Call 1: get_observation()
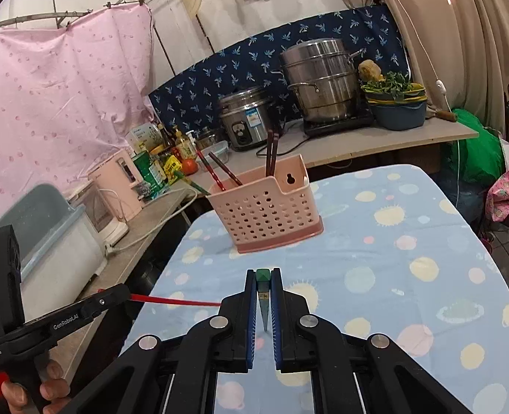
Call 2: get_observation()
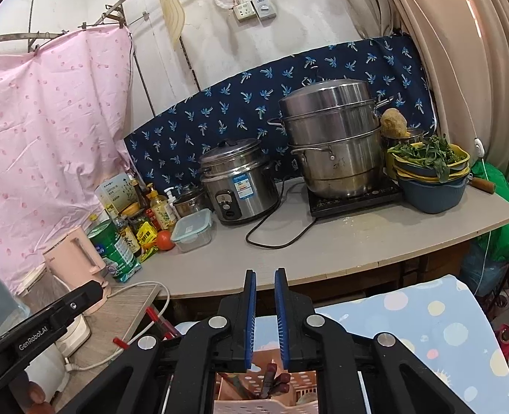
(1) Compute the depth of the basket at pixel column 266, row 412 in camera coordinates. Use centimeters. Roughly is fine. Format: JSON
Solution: {"estimate_cm": 18}
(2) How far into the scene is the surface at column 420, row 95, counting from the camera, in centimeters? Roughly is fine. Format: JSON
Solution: {"estimate_cm": 64}
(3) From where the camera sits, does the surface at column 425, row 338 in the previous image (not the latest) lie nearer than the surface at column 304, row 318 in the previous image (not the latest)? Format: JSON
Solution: {"estimate": false}
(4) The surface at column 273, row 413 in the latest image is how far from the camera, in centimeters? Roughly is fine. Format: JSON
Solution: {"estimate_cm": 18}
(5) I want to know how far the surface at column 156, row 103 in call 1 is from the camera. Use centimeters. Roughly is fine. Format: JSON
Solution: {"estimate_cm": 123}
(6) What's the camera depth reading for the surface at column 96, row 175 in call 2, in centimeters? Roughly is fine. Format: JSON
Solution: {"estimate_cm": 88}
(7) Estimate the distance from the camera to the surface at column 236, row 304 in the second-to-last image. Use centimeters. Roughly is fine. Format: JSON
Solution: {"estimate_cm": 9}
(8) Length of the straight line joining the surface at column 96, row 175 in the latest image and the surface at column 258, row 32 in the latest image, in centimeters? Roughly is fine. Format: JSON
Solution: {"estimate_cm": 99}
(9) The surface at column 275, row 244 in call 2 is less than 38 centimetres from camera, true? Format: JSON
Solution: {"estimate": false}
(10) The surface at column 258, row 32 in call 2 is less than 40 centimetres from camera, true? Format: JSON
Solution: {"estimate": false}
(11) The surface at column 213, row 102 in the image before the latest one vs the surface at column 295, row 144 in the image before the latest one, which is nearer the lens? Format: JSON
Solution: {"estimate": "surface at column 295, row 144 in the image before the latest one"}
